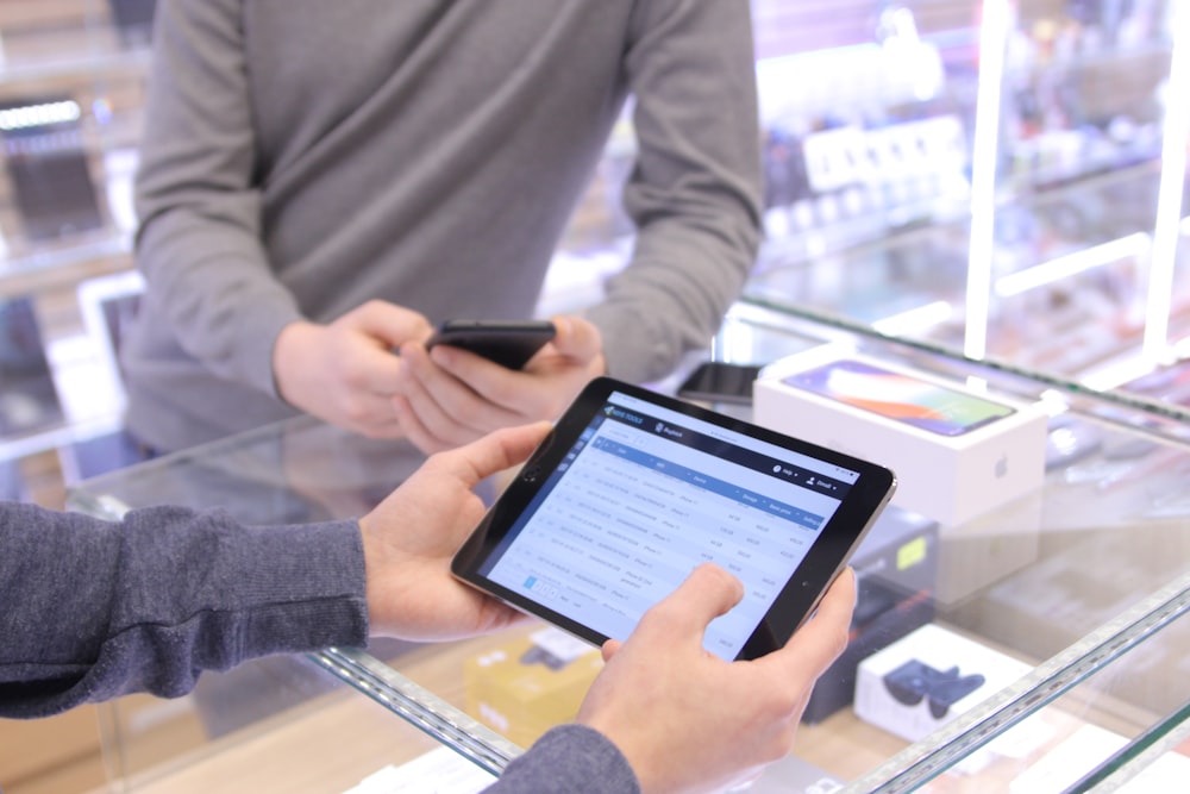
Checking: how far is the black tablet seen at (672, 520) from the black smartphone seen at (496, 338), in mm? It comes to 230 millimetres.
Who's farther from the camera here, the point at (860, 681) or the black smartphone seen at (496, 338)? The more distant is the black smartphone seen at (496, 338).
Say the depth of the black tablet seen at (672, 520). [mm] It's roughly 1015 millimetres from the lens.
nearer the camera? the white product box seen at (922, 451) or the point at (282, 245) Closer: the white product box seen at (922, 451)
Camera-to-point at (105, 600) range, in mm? The camera is 1013 millimetres from the point at (105, 600).
